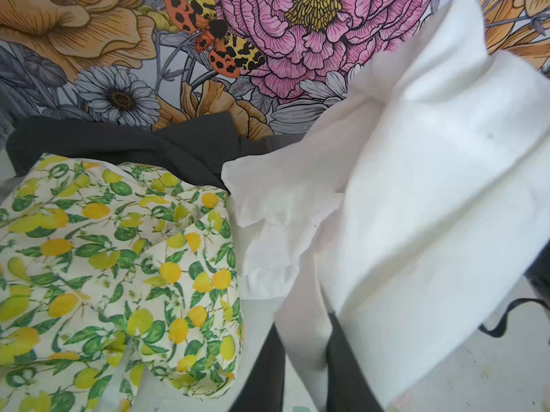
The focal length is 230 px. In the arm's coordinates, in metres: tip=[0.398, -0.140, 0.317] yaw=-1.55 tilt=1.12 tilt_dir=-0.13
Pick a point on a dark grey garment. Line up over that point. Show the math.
Dark grey garment: at (145, 142)
Spot straight below the gripper: (304, 332)
Error right in the image ~ -0.206 m
Error up in the image ~ 0.289 m
Image right, in the arm's axes = (cos(yaw), sin(yaw)) = (cos(-1.55), sin(-1.55)) = (0.021, -1.000)
Image up, in the arm's axes = (-sin(yaw), cos(yaw)) = (1.000, 0.021)
Move = error right * image right + error up * image up = -0.206 * (0.021, -1.000) + 0.289 * (1.000, 0.021) = (0.285, 0.212) m
Target = tip + move = (0.398, -0.140) + (0.285, 0.212) = (0.683, 0.072) m
Length of the move = sqrt(0.285**2 + 0.212**2) = 0.355 m
Already lined up (within 0.02 m)? 0.355 >= 0.02, so no
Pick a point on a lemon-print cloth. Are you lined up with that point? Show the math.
Lemon-print cloth: at (109, 267)
Spot straight below the gripper: (304, 332)
Error right in the image ~ -0.153 m
Error up in the image ~ 0.074 m
Image right, in the arm's axes = (cos(yaw), sin(yaw)) = (cos(-1.55), sin(-1.55)) = (0.021, -1.000)
Image up, in the arm's axes = (-sin(yaw), cos(yaw)) = (1.000, 0.021)
Move = error right * image right + error up * image up = -0.153 * (0.021, -1.000) + 0.074 * (1.000, 0.021) = (0.071, 0.155) m
Target = tip + move = (0.398, -0.140) + (0.071, 0.155) = (0.469, 0.015) m
Length of the move = sqrt(0.071**2 + 0.155**2) = 0.170 m
Lined up (within 0.02 m)? 0.170 >= 0.02, so no
